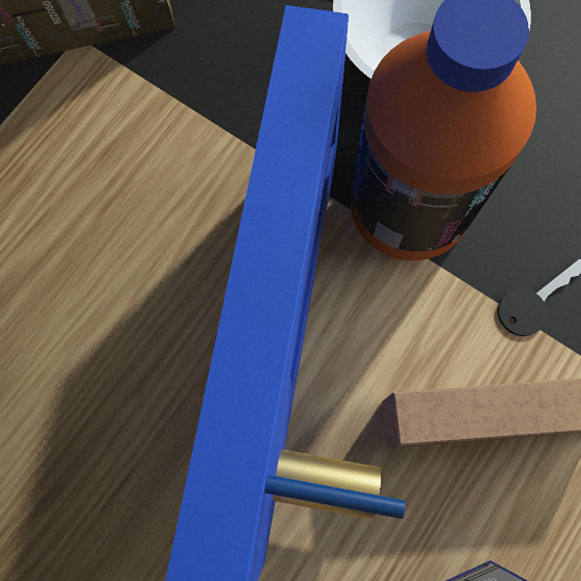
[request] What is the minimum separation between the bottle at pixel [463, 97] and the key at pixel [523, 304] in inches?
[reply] 1.4
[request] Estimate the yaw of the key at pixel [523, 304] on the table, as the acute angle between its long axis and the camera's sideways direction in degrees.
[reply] 46
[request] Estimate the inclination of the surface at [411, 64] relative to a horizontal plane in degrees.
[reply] 57
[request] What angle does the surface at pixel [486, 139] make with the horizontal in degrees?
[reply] 56
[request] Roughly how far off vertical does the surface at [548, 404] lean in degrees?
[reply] 90
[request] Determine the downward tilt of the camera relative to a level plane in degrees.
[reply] 75
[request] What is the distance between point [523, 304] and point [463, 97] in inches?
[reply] 5.6
